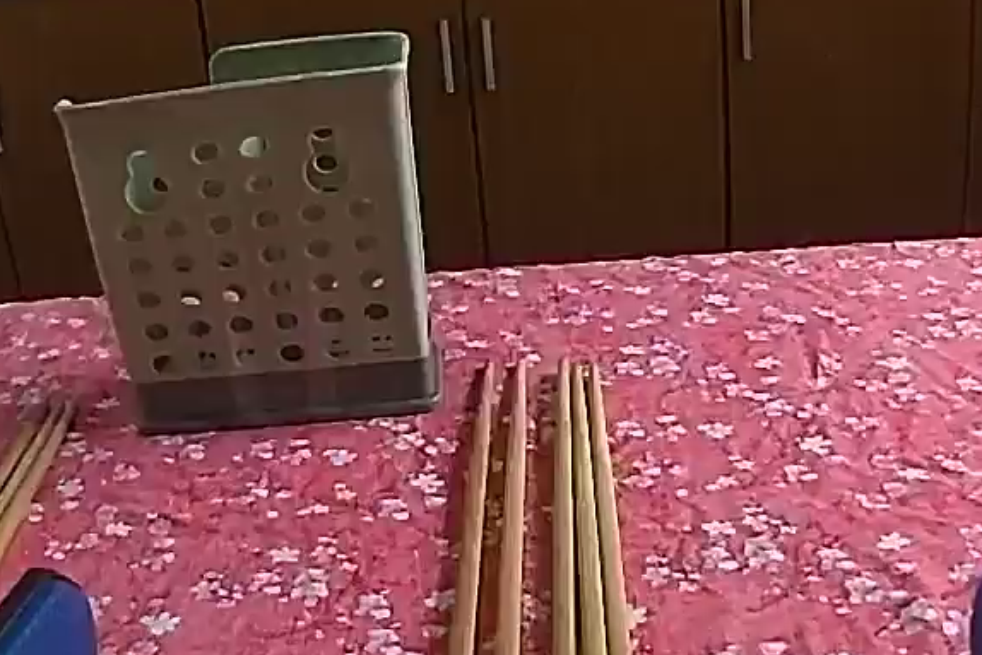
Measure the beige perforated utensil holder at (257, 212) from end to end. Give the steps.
Actual span ≈ 15.5 cm
Opposite edges: (229, 47), (264, 422)
Span in the image = √((264 − 229)² + (422 − 47)²) = 377 px
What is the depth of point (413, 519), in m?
0.357
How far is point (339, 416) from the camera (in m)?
0.421
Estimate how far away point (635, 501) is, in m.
0.358
